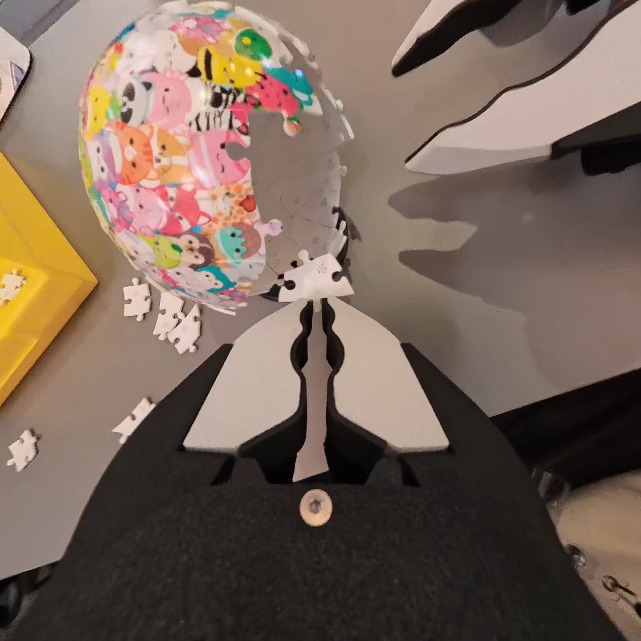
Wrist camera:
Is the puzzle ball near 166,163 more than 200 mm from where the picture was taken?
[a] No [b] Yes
a
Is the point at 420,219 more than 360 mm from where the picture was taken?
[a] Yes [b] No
b
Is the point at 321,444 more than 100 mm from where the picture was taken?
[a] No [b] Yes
b
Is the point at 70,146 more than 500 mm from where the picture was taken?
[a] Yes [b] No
b
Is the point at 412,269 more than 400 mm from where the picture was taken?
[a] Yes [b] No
b
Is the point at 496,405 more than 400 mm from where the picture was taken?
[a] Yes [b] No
b
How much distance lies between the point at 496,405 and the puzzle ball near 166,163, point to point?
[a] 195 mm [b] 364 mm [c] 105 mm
a
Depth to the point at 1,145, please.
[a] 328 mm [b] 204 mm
a
